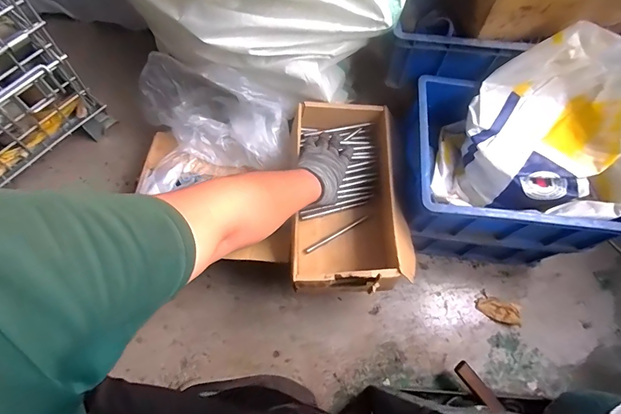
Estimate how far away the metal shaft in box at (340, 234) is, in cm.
77.8
